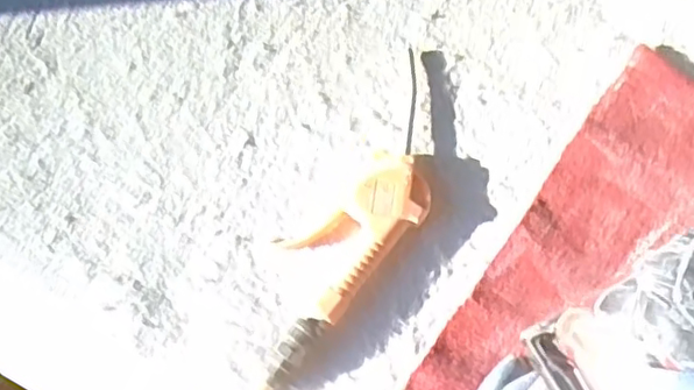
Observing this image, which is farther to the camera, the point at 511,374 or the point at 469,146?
the point at 469,146

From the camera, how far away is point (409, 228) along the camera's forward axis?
1.649ft

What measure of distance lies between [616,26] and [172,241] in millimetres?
377

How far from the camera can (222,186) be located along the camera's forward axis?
523 mm

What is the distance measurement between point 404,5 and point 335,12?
0.06 metres

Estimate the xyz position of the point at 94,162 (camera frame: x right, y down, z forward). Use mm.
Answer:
(-190, -25, 529)

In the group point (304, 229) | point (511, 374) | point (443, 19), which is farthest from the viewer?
point (443, 19)

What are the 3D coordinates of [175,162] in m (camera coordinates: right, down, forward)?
(-0.128, -0.024, 0.528)

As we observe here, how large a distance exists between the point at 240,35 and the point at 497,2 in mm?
205

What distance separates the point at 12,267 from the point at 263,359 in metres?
0.19

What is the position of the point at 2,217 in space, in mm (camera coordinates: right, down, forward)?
(-252, 16, 512)

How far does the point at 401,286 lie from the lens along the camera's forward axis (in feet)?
1.63

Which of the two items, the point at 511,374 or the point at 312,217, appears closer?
the point at 511,374

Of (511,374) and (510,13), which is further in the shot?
(510,13)

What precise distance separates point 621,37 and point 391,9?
0.585 ft

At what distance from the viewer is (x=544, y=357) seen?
402mm

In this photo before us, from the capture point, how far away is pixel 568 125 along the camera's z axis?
53.8 cm

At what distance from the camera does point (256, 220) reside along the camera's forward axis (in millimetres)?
517

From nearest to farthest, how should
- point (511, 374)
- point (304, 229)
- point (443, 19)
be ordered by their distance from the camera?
point (511, 374), point (304, 229), point (443, 19)

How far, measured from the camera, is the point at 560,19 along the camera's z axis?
0.57 meters

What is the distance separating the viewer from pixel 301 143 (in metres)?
0.54

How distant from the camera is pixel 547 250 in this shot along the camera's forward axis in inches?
19.75

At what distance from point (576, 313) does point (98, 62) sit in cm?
39.6
